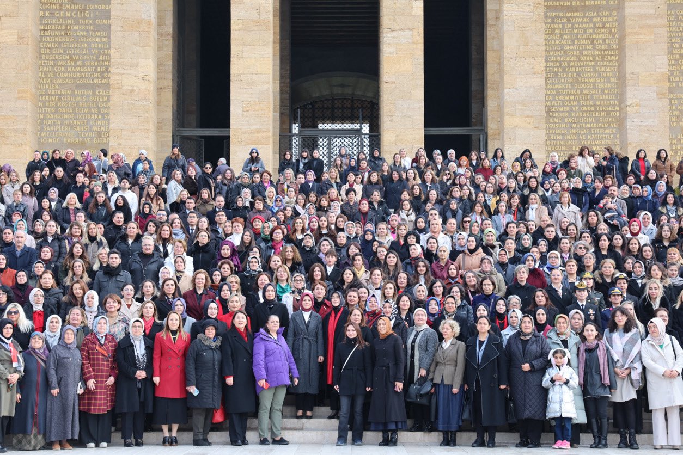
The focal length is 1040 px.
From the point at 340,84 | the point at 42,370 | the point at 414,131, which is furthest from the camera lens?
the point at 340,84

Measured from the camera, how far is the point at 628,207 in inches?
751

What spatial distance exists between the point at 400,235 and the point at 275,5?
496 inches

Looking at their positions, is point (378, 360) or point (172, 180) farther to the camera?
point (172, 180)

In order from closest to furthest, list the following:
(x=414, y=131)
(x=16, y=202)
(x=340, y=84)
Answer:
1. (x=16, y=202)
2. (x=414, y=131)
3. (x=340, y=84)

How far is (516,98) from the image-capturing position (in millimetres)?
24844

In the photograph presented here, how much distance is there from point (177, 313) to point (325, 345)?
2.13 metres

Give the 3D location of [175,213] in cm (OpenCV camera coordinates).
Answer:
(-281, -24, 1769)

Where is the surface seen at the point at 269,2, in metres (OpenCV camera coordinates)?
(-1.72, -5.40, 25.09)

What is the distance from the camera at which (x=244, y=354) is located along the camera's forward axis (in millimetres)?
14094

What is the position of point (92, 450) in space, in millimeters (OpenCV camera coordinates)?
(-3234, 2895, 13547)

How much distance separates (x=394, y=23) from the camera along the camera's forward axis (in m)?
25.1

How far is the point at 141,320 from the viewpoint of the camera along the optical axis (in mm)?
13781

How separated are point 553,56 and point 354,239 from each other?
11960 mm

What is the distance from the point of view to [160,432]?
1426 centimetres

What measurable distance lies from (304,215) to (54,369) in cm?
547

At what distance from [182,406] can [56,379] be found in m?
1.67

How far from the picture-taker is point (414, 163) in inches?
855

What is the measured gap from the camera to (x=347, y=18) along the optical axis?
35.2 meters

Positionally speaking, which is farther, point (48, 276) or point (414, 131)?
point (414, 131)

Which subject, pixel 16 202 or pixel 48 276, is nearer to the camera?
pixel 48 276

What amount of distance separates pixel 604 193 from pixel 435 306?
6283mm

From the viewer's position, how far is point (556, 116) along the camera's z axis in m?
26.8
